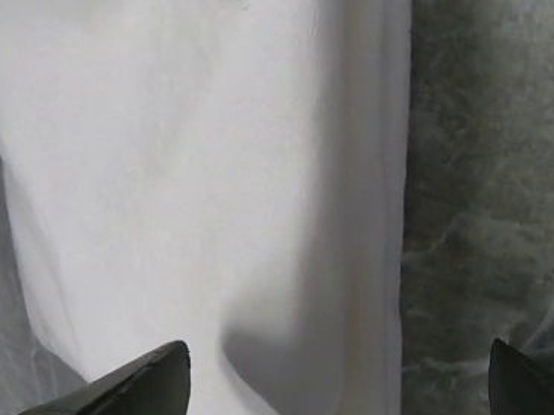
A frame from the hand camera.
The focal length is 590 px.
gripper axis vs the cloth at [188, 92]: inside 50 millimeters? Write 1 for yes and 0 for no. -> 0
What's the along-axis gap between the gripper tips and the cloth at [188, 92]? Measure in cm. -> 3.8 centimeters.
